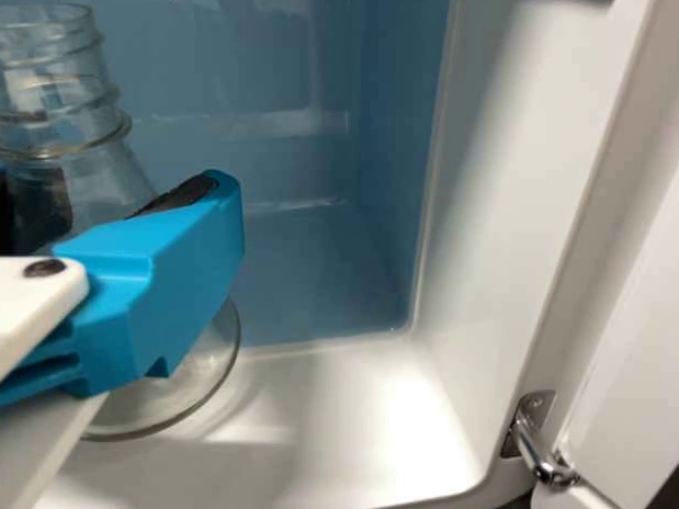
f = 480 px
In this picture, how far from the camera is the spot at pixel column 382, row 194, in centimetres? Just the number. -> 26.3
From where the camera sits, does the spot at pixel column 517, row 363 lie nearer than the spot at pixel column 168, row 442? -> Yes.
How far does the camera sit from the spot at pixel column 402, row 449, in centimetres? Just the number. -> 18.9
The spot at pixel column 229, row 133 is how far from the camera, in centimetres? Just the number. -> 30.4
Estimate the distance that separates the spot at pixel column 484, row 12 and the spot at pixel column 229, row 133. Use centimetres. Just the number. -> 19.9
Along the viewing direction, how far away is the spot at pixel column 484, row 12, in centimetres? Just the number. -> 14.0
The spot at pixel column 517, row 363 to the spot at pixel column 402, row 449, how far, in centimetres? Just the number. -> 7.0
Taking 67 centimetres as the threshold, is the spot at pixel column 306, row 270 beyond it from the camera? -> No.
